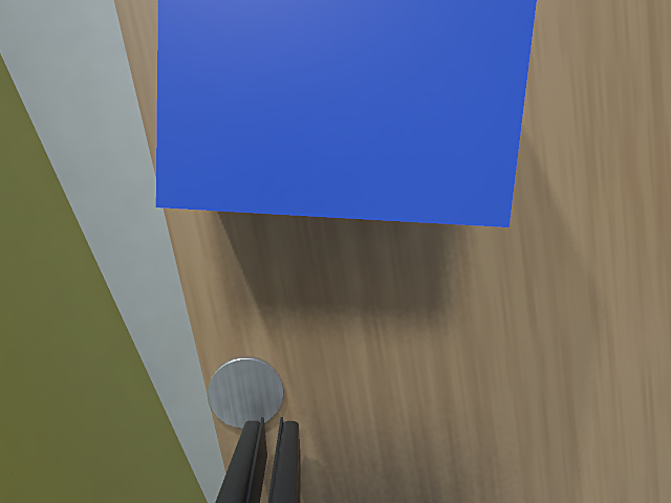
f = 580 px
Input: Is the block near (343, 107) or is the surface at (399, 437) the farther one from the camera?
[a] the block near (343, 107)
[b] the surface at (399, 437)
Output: b
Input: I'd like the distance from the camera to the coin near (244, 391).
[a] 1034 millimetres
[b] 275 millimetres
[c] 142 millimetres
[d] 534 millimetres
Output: c
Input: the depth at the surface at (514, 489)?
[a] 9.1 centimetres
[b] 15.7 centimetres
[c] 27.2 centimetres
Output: b
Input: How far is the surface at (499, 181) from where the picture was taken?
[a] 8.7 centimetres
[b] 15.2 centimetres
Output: a
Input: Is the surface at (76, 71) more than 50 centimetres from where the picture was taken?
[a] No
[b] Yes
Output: b
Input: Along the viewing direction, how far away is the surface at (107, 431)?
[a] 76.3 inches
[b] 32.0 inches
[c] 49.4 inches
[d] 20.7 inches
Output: b
